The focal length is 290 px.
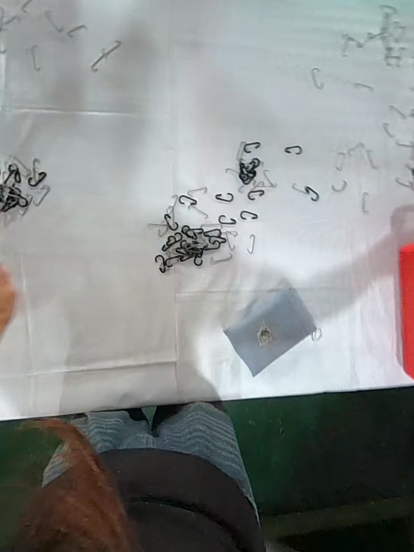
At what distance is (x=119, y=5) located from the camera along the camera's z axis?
1.824 ft

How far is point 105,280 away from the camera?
561mm

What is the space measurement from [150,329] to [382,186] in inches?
23.25

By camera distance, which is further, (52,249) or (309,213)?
(309,213)

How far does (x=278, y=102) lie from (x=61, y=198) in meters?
0.483

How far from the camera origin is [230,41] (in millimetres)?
591

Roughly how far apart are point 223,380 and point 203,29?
724 mm

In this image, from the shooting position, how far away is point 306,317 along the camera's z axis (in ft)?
1.969

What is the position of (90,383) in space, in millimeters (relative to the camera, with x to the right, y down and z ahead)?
(-229, 211, 562)

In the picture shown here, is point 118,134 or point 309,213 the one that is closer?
point 118,134

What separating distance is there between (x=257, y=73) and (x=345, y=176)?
289 mm

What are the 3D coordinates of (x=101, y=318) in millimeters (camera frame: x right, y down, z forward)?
(-207, 83, 560)

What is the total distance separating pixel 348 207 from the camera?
62.6 centimetres

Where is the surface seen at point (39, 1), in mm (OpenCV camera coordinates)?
(-316, -517, 538)

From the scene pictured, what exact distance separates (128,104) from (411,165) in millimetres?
629

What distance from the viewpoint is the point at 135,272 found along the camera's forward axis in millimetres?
572

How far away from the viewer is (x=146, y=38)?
0.567 metres

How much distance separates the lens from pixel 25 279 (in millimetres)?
540

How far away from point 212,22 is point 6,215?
0.561 meters

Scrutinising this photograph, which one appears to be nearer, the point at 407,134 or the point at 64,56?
the point at 64,56

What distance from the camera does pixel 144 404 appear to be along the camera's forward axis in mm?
575
